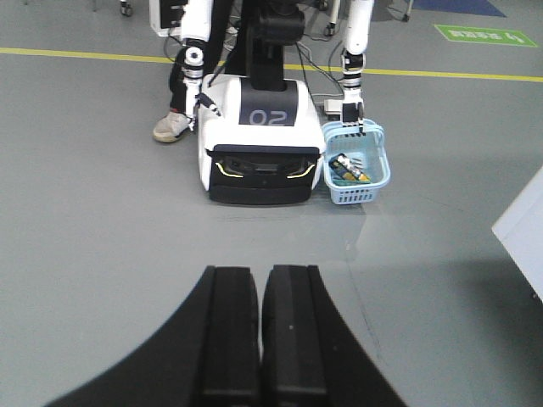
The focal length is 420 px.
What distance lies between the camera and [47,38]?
2.288 m

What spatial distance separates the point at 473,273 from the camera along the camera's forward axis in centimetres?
148.4

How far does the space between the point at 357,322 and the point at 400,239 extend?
40.8 centimetres

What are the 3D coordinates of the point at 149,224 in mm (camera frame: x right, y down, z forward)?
(-382, 142, 1466)

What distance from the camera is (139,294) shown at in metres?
1.270

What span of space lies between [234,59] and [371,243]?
0.960 m

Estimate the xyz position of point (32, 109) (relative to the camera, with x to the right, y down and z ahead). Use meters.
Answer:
(-0.982, -0.321, 1.840)

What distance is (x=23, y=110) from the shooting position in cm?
182.9

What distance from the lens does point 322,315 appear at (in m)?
0.101

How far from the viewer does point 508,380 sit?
1214 millimetres

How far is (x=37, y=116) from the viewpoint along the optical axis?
1810 millimetres

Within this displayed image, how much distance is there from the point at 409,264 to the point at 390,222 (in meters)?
0.194

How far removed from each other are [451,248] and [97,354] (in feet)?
4.072

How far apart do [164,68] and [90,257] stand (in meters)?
1.221

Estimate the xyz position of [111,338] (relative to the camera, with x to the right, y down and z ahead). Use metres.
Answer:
(-0.406, 0.427, 1.163)

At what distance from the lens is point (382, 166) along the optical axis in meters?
1.512

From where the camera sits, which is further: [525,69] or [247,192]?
[525,69]

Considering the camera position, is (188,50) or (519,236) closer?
(519,236)

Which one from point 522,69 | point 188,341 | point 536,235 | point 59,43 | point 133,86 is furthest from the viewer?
point 522,69

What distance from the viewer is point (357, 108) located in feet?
4.753

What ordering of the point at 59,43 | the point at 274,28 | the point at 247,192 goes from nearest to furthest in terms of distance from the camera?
the point at 274,28 → the point at 247,192 → the point at 59,43

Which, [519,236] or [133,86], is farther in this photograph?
[133,86]

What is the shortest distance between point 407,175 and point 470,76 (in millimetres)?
1188
